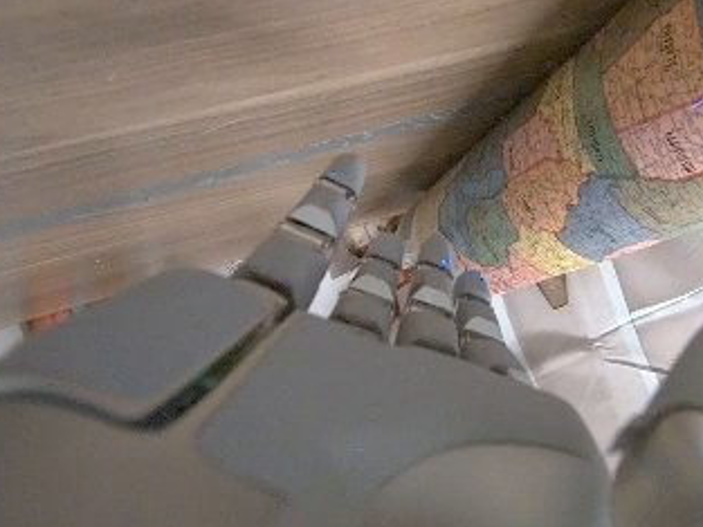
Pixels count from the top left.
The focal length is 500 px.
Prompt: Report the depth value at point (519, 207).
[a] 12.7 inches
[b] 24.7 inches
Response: a

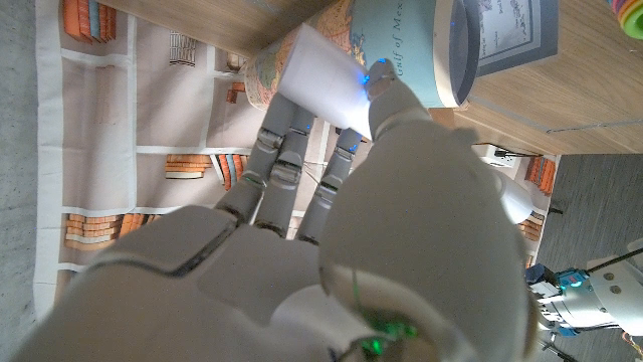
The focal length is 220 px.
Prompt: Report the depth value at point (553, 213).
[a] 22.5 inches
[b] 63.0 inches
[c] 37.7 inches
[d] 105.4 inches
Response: b

